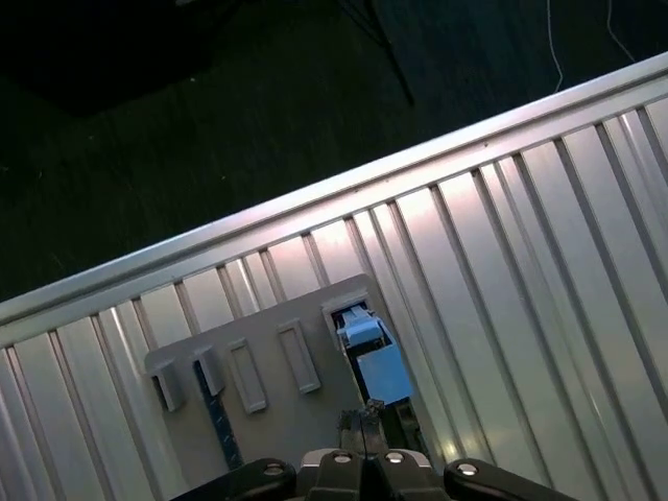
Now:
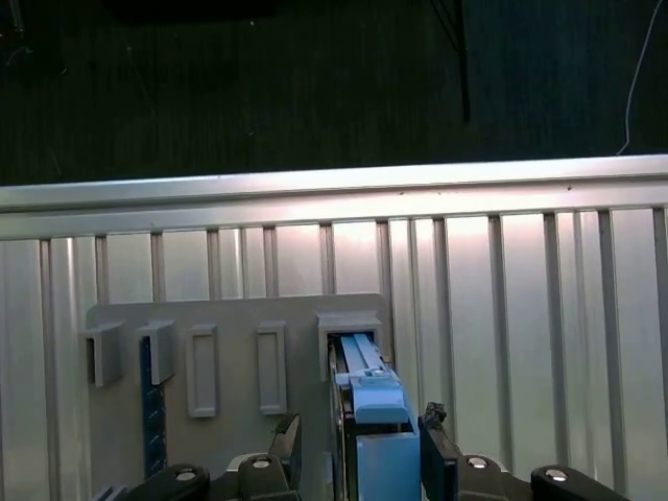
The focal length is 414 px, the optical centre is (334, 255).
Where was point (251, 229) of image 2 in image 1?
[249, 255]
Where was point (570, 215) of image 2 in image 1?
[491, 166]
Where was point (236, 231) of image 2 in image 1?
[238, 261]
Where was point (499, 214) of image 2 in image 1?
[436, 183]
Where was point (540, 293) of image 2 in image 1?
[488, 233]
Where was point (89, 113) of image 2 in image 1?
[73, 205]
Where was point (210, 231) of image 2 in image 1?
[218, 267]
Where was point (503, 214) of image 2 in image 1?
[439, 182]
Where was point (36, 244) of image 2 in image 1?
[88, 320]
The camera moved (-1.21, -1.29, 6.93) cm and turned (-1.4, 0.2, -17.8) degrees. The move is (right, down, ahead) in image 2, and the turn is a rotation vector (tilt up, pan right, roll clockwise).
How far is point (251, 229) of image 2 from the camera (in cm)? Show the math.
Match in image 1: (249, 255)
Lens distortion: small
With the camera's turn undone = (249, 255) rotated by (1.4, -0.2, 17.8) degrees = (253, 219)
Parallax in y = 219 - 229 = -10 px
Pixels from centre = 219 - 255 = -36 px
Depth = (focal length × move down - pixels from centre × move ahead) / parallax = (414 × (-1.29) - (-36) × 6.93) / (-10) = (-534.06 - (-249.48)) / (-10) = -284.58 / (-10) = 28.5 cm
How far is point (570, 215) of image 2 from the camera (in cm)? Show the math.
Match in image 1: (491, 166)
Lens distortion: small
With the camera's turn undone = (491, 166) rotated by (1.4, -0.2, 17.8) degrees = (511, 208)
Parallax in x = 511 - 570 = -59 px
Pixels from centre = 511 - 334 = 177 px
Depth = (focal length × move right - pixels from centre × move ahead) / parallax = (414 × (-1.21) - 177 × 6.93) / (-59) = (-500.94 - 1226.61) / (-59) = -1727.55 / (-59) = 29.3 cm
